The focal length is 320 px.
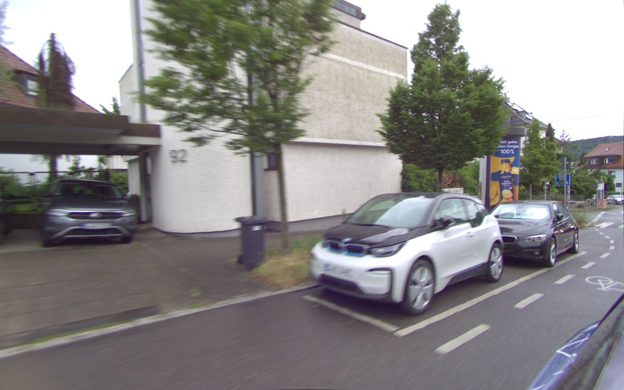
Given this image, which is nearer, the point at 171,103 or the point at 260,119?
the point at 260,119

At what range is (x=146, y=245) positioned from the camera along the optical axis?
24.8 feet

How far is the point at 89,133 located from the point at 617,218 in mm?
30589

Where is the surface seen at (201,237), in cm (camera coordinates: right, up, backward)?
(-293, -122, -885)

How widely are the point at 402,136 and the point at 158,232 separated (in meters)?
7.70

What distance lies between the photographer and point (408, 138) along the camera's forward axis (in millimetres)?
9721

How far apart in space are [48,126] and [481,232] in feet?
30.1

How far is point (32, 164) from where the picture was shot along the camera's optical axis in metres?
18.3

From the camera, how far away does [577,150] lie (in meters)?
41.2

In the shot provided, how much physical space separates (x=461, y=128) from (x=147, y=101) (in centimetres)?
768

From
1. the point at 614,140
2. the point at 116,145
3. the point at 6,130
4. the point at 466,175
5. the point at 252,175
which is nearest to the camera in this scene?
the point at 6,130

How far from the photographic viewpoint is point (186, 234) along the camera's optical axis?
29.4 feet

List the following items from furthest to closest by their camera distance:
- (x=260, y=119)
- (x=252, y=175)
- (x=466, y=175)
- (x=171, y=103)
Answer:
(x=466, y=175), (x=252, y=175), (x=171, y=103), (x=260, y=119)

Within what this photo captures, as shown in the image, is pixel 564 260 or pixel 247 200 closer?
pixel 564 260

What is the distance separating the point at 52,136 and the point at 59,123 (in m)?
1.03

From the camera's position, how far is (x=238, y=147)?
5.86 metres

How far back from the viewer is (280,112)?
4.63 metres

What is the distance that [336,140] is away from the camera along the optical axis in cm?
1158

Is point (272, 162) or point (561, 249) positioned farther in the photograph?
point (272, 162)

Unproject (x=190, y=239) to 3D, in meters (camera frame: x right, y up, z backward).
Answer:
(-3.15, -1.23, -8.67)

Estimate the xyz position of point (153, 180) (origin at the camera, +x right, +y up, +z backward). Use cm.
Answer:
(-478, 31, -1002)

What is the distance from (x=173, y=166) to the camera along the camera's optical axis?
893cm

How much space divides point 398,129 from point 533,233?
15.2ft
